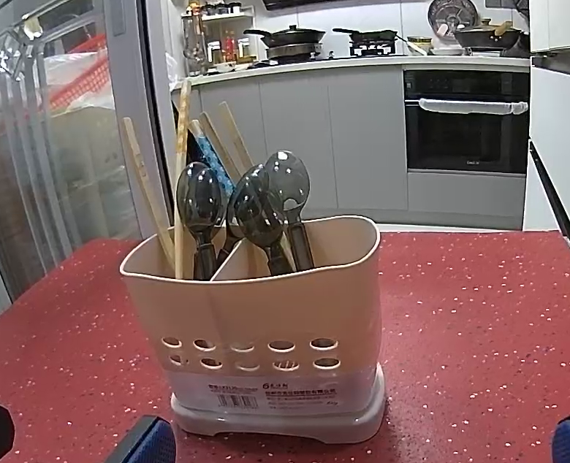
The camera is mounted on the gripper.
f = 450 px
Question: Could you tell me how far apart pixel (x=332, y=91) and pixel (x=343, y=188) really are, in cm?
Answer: 46.6 cm

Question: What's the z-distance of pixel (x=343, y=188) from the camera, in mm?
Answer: 2121 mm

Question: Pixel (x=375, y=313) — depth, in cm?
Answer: 24.8 cm

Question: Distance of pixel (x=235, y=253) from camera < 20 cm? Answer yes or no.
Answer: no

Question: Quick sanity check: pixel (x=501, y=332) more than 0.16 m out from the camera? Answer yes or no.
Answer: yes

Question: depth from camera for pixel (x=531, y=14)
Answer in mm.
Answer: 1070 mm

